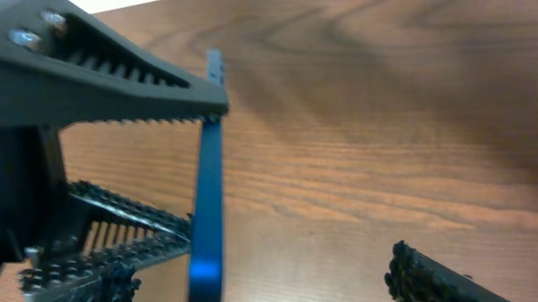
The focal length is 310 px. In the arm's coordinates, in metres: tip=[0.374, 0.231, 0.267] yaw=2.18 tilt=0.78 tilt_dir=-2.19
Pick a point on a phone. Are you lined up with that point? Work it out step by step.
Phone: at (204, 220)
Going straight down, the gripper lands at: (248, 284)
Gap right in the picture: about -0.001 m
Gap up in the picture: about 0.015 m
Picture right, in the arm's axes = (cos(yaw), sin(yaw)) = (cos(2.18), sin(2.18)) = (-0.572, 0.820)
Picture up, in the arm's axes = (-sin(yaw), cos(yaw)) = (-0.820, -0.572)
Move = gap right * picture right + gap up * picture up = -0.001 * (-0.572, 0.820) + 0.015 * (-0.820, -0.572) = (-0.012, -0.009) m
New position = tip + move = (0.374, 0.231) + (-0.012, -0.009) = (0.362, 0.222) m
Length of the move = sqrt((-0.012)^2 + (-0.009)^2) = 0.015 m
Lined up (within 0.02 m)? 0.015 < 0.02, so yes
